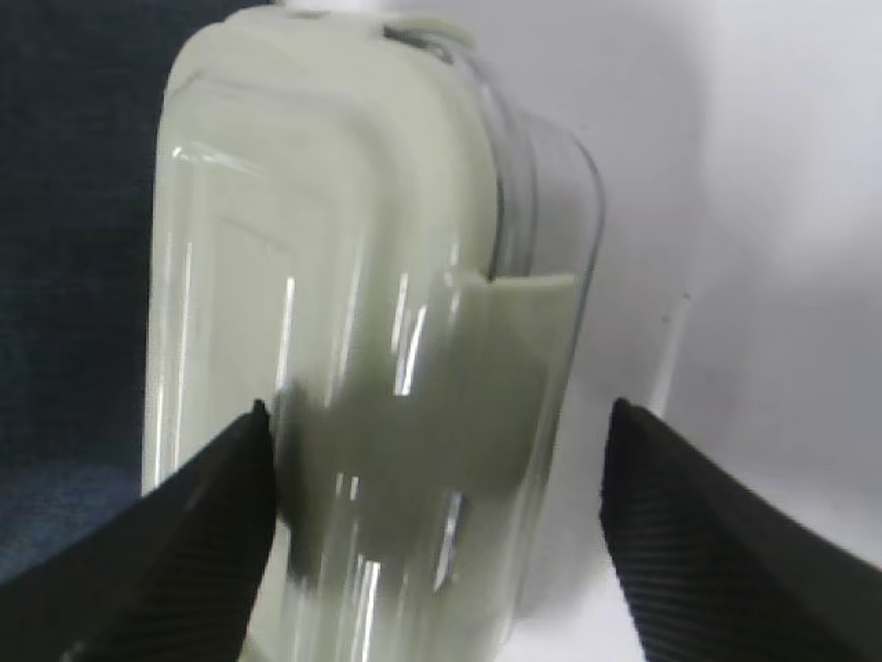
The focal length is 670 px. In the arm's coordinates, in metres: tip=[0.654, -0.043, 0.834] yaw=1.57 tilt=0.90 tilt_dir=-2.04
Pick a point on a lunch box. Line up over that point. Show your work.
Lunch box: pixel (374, 344)
Going straight down, the gripper lands at: (437, 447)
Error right in the picture ≈ 0.009 m (as if seen from straight overhead; perspective puts the point's pixel left of the landing spot)
Error up in the picture ≈ 0.021 m
Picture right, in the arm's axes = (cos(yaw), sin(yaw)) = (cos(1.57), sin(1.57)) = (0.001, 1.000)
Picture up, in the arm's axes = (-sin(yaw), cos(yaw)) = (-1.000, 0.001)
Move = error right * picture right + error up * picture up = 0.009 * (0.001, 1.000) + 0.021 * (-1.000, 0.001) = (-0.021, 0.009) m
Goal = tip + move = (0.654, -0.043) + (-0.021, 0.009) = (0.633, -0.034) m
Length of the move = sqrt((-0.021)^2 + 0.009^2) = 0.023 m
Lined up before the move (within 0.02 m)? 0.023 >= 0.02, so no
